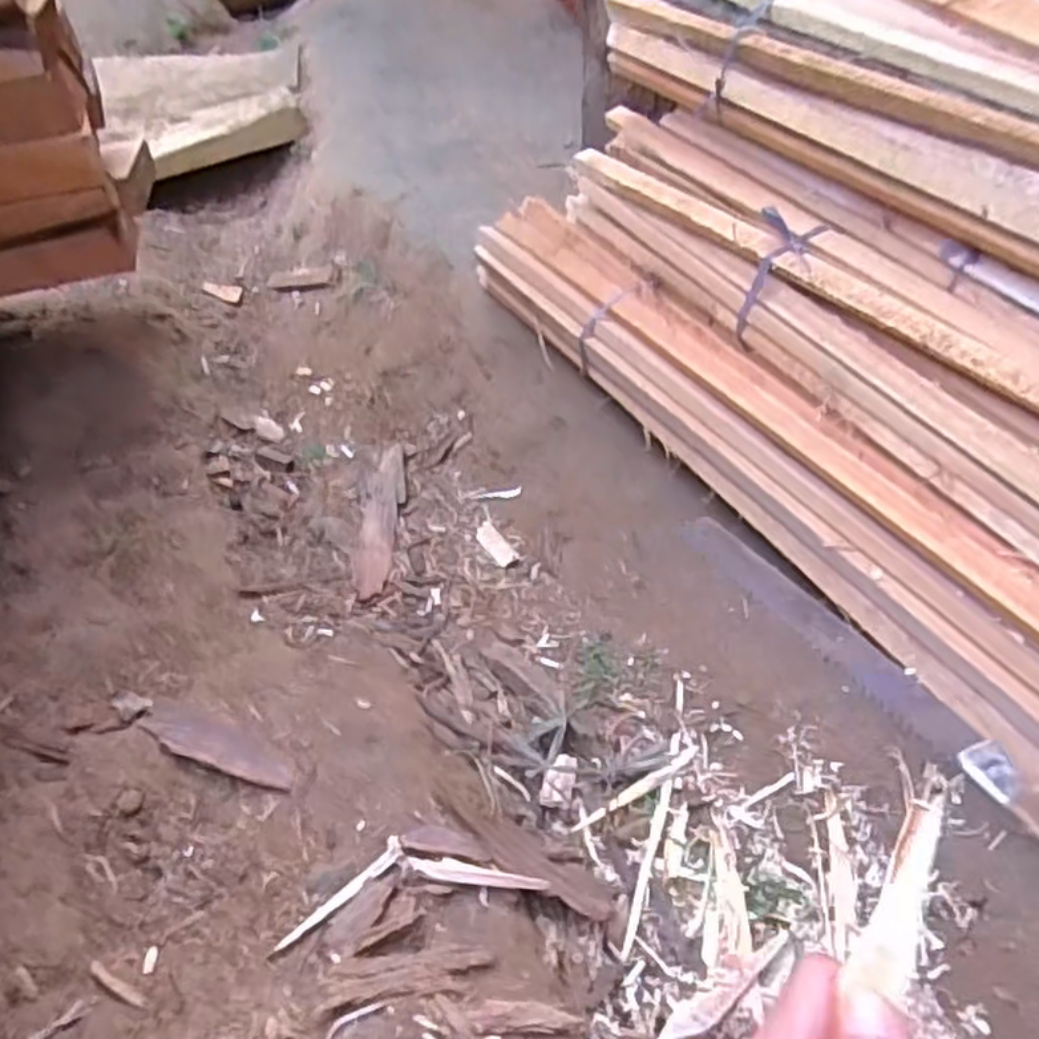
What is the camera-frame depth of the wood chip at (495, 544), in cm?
116.0
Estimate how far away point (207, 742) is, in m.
0.898
